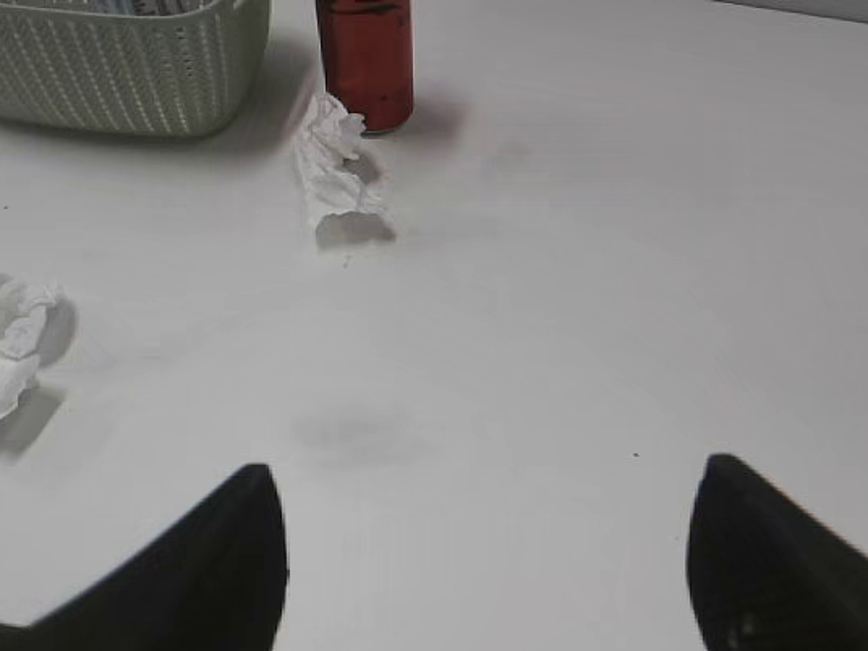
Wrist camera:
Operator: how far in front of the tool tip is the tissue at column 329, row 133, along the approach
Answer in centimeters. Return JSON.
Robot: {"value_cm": 37.9}
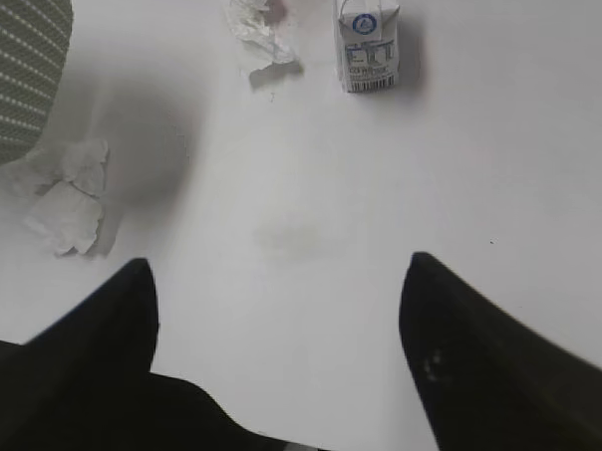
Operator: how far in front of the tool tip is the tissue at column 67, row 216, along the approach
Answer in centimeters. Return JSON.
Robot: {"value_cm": 24.9}
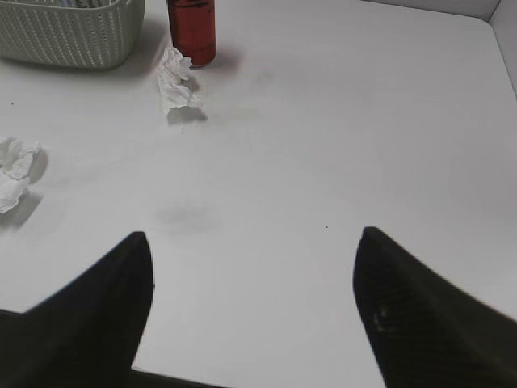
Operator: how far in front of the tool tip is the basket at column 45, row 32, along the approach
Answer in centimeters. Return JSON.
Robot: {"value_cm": 36.1}
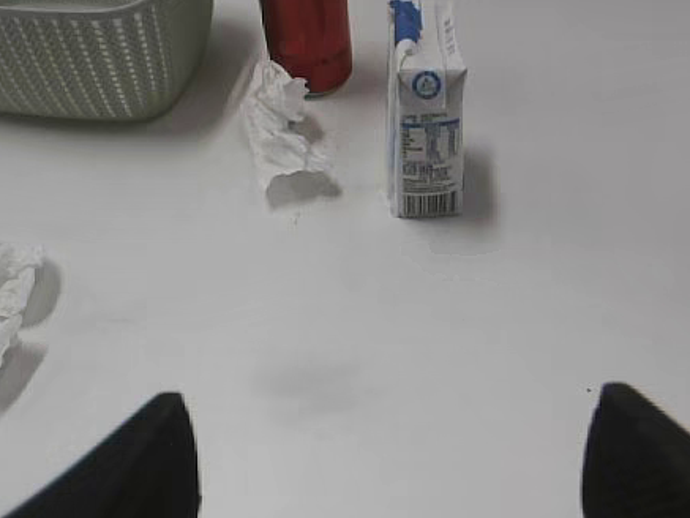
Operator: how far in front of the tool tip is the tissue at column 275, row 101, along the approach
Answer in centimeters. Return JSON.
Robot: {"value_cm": 38.5}
